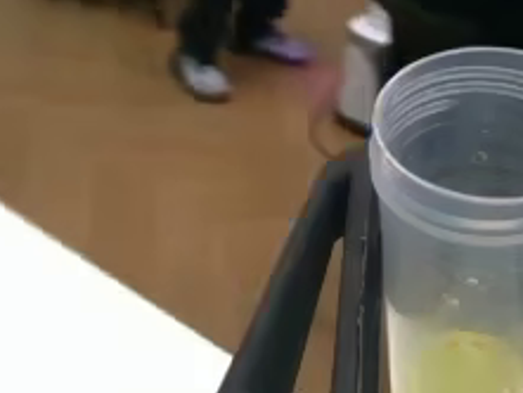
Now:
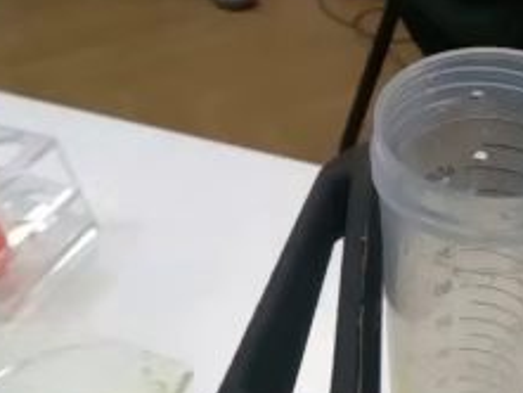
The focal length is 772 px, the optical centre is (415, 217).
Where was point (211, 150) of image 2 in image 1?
[90, 276]
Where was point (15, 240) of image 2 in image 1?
out of view
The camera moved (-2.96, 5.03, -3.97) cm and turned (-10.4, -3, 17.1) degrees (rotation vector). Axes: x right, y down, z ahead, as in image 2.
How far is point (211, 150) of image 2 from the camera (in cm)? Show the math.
In image 1: (90, 276)
Lens distortion: small
Corrected for the turn = (90, 276) rotated by (10.4, 3, -17.1) degrees = (149, 223)
Disparity in y = 223 − 150 = 73 px
Pixels from centre = 223 − 217 = 6 px
Depth = (focal length × move down − pixels from centre × move ahead) / disparity = (772 × 5.03 − 6 × (-3.97)) / 73 = (3883.16 − (-23.82)) / 73 = 3906.98 / 73 = 53.5 cm
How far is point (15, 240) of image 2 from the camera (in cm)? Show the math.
In image 1: out of view, so can't triangulate
Estimated depth ≈ 43.7 cm
